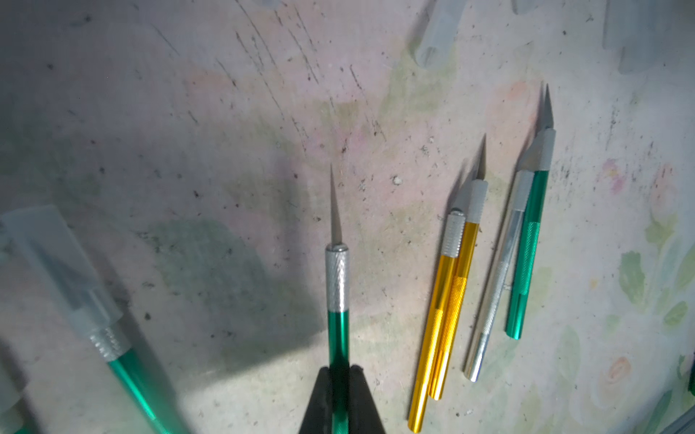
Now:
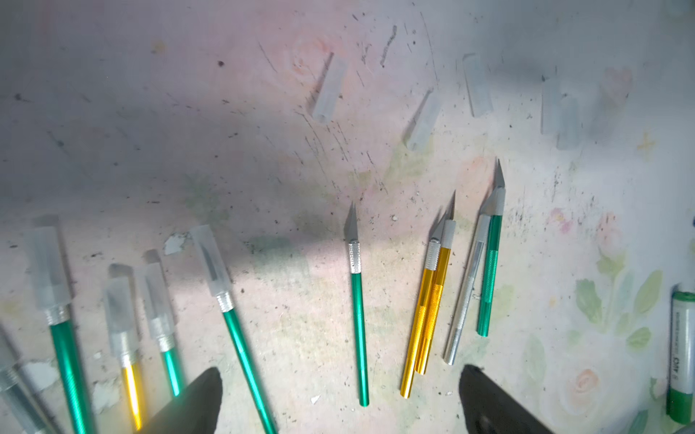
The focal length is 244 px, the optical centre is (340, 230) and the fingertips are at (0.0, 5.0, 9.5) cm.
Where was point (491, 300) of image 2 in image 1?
[527, 290]
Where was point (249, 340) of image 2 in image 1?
[171, 391]
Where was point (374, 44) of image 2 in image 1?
out of view
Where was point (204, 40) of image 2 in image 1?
out of view
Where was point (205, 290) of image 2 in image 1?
[69, 325]
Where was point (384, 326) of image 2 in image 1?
[384, 341]
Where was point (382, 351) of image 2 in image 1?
[383, 375]
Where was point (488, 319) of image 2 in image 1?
[521, 316]
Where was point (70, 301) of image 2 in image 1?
out of view
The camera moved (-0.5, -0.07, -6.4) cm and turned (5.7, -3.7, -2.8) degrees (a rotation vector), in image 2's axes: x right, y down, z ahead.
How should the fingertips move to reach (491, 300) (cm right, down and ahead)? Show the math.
In image 1: (527, 290)
Lens distortion: small
Corrected for the turn = (527, 290) rotated by (-5.7, 3.7, 2.8) degrees = (556, 331)
Disparity in x = 556 - 491 = 65 px
Pixels from centre = 556 - 340 = 216 px
Depth = (focal length * move right - pixels from centre * move ahead) / disparity = (244 * (-0.5) - 216 * (-6.4)) / 65 = (-122 - (-1382.4)) / 65 = 1260.4 / 65 = 19.4 cm
Right of the camera ~ 12.0 cm
Down from the camera ~ 5.2 cm
From the fingertips = (right, down, depth) - fingertips = (12.0, 5.2, 19.4) - (0.0, 5.0, 9.5) = (12.0, 0.2, 9.9) cm
Between the fingers? no
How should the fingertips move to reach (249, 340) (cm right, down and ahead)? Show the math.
In image 1: (171, 391)
Lens distortion: small
Corrected for the turn = (171, 391) rotated by (-5.7, 3.7, 2.8) degrees = (174, 411)
Disparity in x = 174 - 249 = -75 px
Pixels from centre = 174 - 340 = -166 px
Depth = (focal length * move right - pixels from centre * move ahead) / disparity = (244 * (-0.5) - (-166) * (-6.4)) / (-75) = (-122 - 1062.4) / (-75) = -1184.4 / (-75) = 15.8 cm
Right of the camera ~ -5.9 cm
Down from the camera ~ 6.6 cm
From the fingertips = (right, down, depth) - fingertips = (-5.9, 6.6, 15.8) - (0.0, 5.0, 9.5) = (-5.9, 1.6, 6.3) cm
Between the fingers? no
